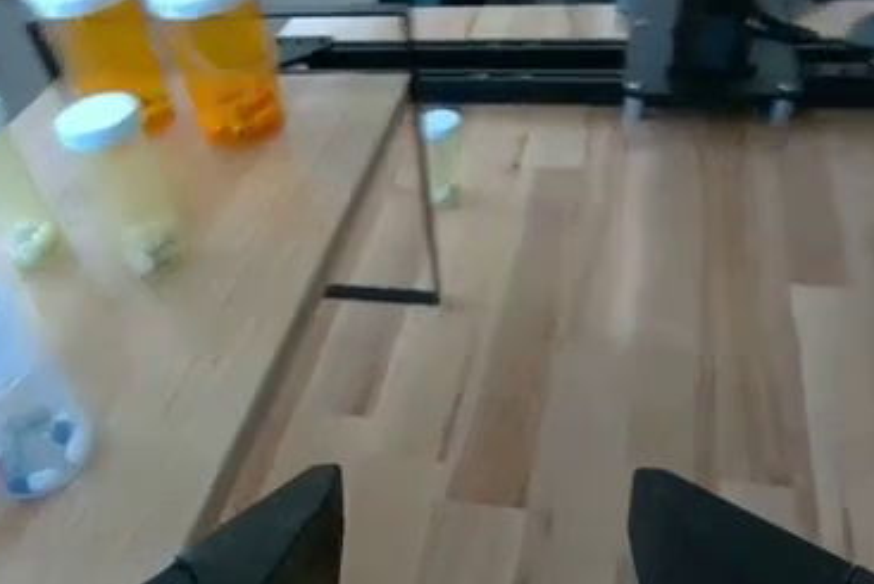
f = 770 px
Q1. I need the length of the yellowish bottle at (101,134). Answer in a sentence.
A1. Judging from the image, the yellowish bottle at (101,134) is about 0.061 meters long.

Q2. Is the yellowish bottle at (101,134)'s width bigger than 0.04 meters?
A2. No.

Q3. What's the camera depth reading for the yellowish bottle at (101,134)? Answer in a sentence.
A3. From the lens, the yellowish bottle at (101,134) is about 0.244 meters away.

